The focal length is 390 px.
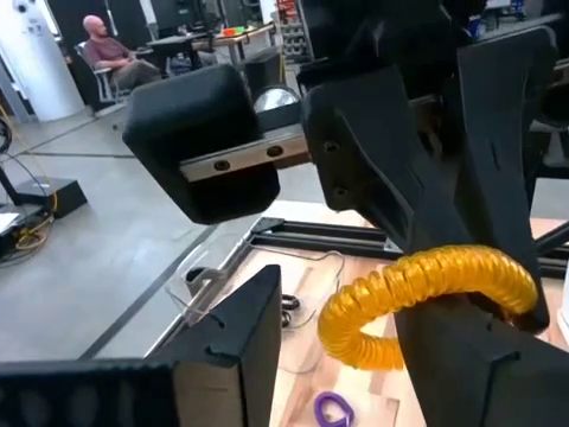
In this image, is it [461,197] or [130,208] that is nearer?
[461,197]

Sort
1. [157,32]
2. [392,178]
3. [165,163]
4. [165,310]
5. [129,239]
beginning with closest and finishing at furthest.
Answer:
[392,178], [165,163], [165,310], [129,239], [157,32]

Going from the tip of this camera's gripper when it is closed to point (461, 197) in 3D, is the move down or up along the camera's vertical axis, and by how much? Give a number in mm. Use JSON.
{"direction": "up", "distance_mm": 25}

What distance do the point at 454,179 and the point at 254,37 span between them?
486.4 centimetres

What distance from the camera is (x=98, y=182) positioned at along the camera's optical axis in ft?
12.10

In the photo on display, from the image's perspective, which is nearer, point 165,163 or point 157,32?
point 165,163

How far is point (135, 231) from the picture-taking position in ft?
9.14

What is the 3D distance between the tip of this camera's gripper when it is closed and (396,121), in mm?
51

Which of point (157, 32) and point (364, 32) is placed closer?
point (364, 32)

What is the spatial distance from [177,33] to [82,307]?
3.08 meters

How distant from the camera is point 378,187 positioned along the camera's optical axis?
0.12 metres

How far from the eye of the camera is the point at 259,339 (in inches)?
2.96

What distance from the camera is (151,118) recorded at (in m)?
0.12

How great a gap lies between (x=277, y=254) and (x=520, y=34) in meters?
0.71

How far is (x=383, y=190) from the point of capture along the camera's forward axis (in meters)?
0.12

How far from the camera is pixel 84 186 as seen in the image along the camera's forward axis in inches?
143.39

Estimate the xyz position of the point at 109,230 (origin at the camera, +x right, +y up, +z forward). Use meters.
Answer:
(-1.262, -0.125, 2.850)

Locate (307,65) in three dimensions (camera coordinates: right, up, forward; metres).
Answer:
(0.008, 0.049, 0.127)

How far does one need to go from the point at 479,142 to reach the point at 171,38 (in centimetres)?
444.4

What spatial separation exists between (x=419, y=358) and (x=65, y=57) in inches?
245.21

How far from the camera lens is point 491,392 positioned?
0.191ft

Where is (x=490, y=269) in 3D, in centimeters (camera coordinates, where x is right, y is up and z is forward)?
(4.7, -1.3, 8.5)

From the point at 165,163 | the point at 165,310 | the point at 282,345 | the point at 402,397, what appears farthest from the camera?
the point at 165,310

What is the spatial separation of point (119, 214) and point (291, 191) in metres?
1.36

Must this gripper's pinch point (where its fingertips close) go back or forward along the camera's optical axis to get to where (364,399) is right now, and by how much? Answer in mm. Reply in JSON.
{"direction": "forward", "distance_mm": 394}

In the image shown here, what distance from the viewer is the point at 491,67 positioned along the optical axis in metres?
0.11

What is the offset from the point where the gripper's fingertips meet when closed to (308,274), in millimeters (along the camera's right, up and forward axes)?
(31, -98, 631)
